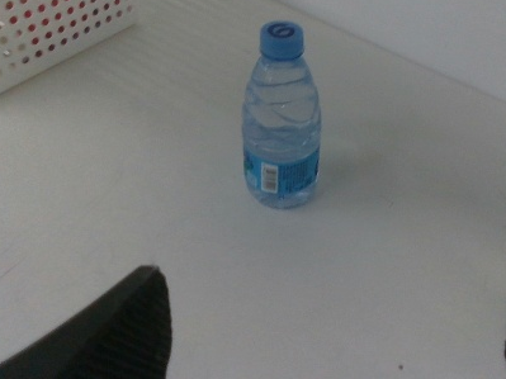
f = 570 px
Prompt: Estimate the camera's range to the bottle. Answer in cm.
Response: 42.4 cm

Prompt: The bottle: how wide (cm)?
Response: 6.0 cm

